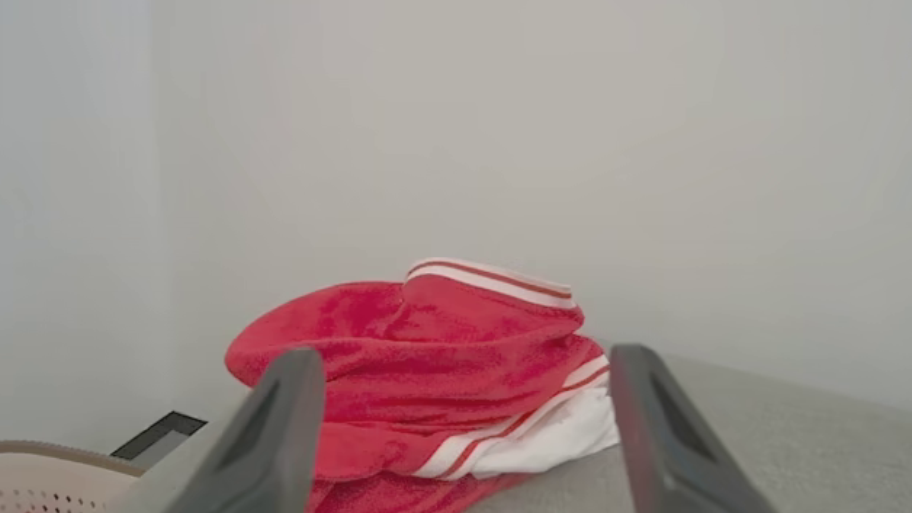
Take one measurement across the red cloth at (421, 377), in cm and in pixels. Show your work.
Physical size ≈ 12.7 cm
Opposite edges: (383, 282), (473, 503)
Size in the image = √((473 − 383)² + (503 − 282)²) = 239 px
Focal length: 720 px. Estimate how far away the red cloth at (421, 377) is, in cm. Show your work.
Depth = focal length × physical size / size in the image = 720 × 12.7 / 239 = 38.3 cm
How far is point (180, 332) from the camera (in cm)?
93.8
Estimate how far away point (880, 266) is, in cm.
63.0
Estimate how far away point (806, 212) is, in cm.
63.3
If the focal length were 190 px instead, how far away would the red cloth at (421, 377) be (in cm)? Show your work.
Depth = focal length × physical size / size in the image = 190 × 12.7 / 239 = 10.1 cm
